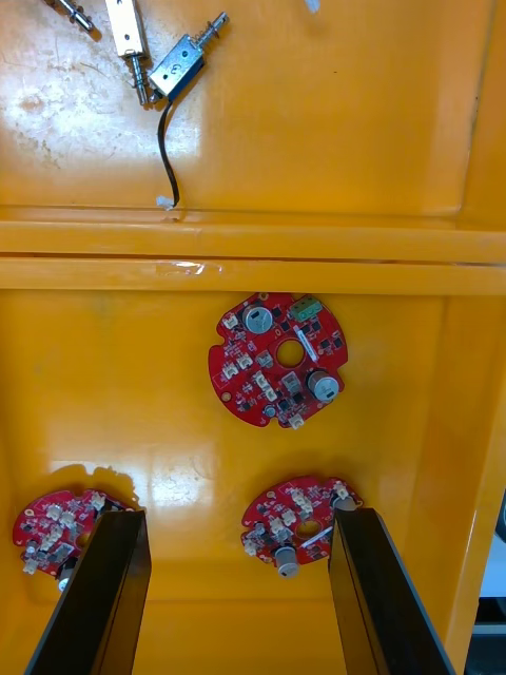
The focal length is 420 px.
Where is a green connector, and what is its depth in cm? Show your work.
Pixel: (305, 308)
Endpoints: (293, 316), (317, 301)
Apparent size = √((317 − 293)² + (316 − 301)²) = 28 px
Real size ≈ 1.7 cm
Distance from the camera = focal length × real size / apparent size = 420 × 1.7 / 28 = 25.5 cm
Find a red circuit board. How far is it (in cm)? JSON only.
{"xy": [273, 509], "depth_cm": 29.6}
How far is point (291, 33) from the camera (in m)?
0.225
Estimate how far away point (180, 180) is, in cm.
24.5
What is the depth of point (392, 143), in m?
0.242
